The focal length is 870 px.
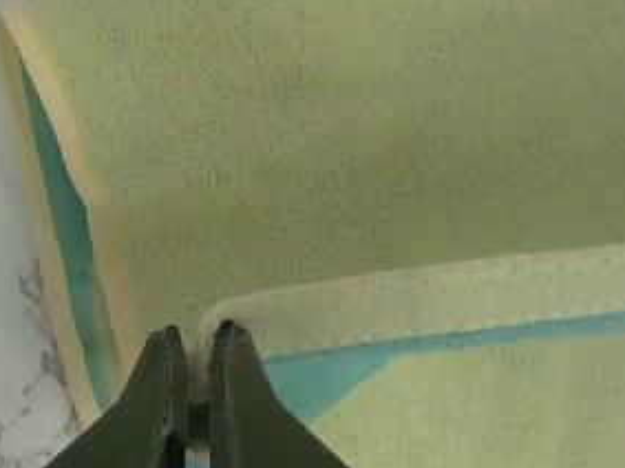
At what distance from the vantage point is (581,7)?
0.259 metres

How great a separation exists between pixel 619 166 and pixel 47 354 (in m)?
0.167

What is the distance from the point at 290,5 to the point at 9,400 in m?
0.130

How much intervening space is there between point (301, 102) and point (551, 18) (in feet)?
0.255

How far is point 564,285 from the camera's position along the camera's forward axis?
162mm

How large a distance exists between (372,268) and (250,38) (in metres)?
0.070

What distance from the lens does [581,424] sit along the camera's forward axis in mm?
264

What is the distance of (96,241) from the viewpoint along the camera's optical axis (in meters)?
0.224

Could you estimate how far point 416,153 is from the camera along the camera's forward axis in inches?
9.41

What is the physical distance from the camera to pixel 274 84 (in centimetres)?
23.5

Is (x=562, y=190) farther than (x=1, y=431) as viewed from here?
Yes

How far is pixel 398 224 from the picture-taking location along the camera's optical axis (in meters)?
0.232

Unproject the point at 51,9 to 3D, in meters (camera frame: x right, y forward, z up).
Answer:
(-0.069, 0.224, 0.059)

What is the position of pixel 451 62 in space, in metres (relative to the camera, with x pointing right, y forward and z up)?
(0.038, 0.247, 0.047)

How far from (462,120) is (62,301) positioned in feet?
0.391

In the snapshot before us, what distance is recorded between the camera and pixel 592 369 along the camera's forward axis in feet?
0.868

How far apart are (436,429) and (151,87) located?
0.123 meters

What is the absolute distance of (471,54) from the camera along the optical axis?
249mm

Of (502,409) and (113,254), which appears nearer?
(113,254)

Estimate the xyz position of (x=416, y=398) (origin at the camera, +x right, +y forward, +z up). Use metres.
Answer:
(0.028, 0.245, -0.046)
